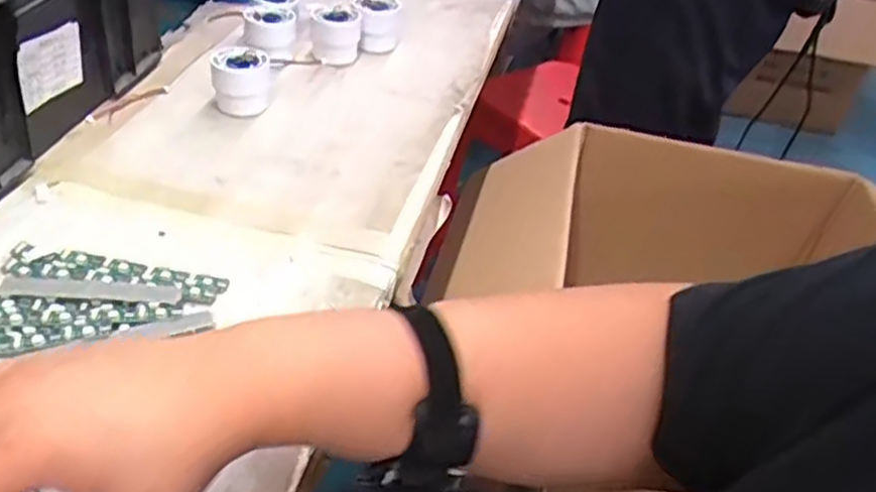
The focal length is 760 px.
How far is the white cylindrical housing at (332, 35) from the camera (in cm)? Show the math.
Endpoints: (335, 3), (335, 66)
Actual size ≈ 6.9 cm
Size in the image = 66 - 3 = 63 px
Distance from the camera = focal length · actual size / size in the image = 760 · 6.9 / 63 = 83.2 cm
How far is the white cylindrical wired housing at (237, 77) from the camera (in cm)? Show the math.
Endpoints: (240, 46), (240, 117)
Actual size ≈ 6.8 cm
Size in the image = 117 - 46 = 71 px
Distance from the camera = focal length · actual size / size in the image = 760 · 6.8 / 71 = 72.8 cm
